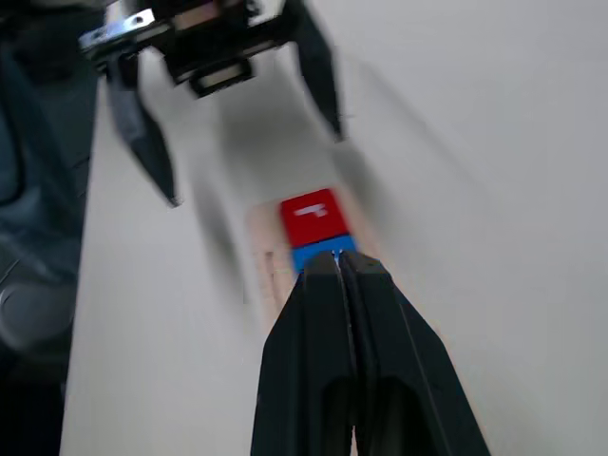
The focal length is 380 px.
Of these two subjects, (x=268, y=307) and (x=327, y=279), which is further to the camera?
(x=268, y=307)

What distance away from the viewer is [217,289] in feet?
0.621

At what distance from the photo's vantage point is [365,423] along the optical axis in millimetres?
64

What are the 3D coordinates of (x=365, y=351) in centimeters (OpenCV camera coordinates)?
(1.1, 2.1, 6.3)

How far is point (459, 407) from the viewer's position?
0.056 meters

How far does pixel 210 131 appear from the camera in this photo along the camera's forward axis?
0.260m

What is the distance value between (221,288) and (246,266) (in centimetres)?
1.7

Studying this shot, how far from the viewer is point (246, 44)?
0.608 ft

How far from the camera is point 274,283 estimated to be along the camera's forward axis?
18.2 centimetres

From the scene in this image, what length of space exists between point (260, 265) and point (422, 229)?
0.276 ft

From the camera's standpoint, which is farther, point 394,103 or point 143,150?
point 394,103

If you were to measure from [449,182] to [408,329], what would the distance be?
0.522 ft

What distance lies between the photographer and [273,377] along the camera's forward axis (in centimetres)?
6.2

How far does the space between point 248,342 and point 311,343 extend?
11.4cm

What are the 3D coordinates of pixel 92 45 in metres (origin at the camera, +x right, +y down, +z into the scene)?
(-0.090, -0.079, 0.161)

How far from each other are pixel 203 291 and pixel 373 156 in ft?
0.406

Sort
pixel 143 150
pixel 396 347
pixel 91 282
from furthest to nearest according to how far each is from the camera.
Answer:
pixel 91 282, pixel 143 150, pixel 396 347

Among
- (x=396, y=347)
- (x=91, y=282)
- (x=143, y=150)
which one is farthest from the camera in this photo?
(x=91, y=282)

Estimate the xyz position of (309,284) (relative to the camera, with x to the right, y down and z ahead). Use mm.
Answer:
(2, 12, 76)

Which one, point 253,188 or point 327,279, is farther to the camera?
point 253,188

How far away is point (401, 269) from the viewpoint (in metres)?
0.179

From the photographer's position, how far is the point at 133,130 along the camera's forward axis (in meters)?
0.159

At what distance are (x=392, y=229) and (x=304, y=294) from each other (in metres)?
0.128
